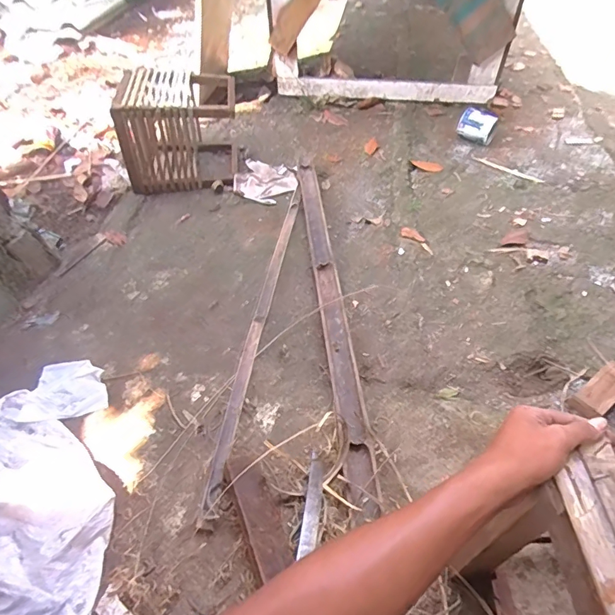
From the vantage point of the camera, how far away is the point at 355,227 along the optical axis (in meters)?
1.350

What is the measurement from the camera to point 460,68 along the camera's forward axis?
1.796 m

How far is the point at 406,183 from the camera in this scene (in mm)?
1490

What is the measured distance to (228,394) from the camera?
0.946 meters

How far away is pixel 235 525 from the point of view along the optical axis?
0.767 m

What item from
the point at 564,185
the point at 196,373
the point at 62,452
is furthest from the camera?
the point at 564,185

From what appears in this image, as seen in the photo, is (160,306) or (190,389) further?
(160,306)

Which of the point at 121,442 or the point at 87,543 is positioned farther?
the point at 121,442

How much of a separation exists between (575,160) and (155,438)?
1.699 metres

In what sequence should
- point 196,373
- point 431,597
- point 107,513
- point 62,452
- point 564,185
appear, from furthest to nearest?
point 564,185 → point 196,373 → point 62,452 → point 107,513 → point 431,597

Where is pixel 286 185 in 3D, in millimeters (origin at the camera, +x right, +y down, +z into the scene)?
(-75, -431, 1508)

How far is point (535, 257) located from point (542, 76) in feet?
4.440

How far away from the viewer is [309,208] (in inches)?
54.98

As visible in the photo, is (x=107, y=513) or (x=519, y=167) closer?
(x=107, y=513)

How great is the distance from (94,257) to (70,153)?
67.9cm

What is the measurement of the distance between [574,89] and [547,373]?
166.4cm

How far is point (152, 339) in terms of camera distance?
107.8 centimetres

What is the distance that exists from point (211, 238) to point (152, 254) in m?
0.181

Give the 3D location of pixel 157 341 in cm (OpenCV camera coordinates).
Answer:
(-37.7, 8.6, 107.4)

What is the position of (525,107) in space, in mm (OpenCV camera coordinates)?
(966, -886, 1888)

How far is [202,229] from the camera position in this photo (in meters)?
1.357

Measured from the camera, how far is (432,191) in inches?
57.36

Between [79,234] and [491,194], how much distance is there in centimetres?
135.8
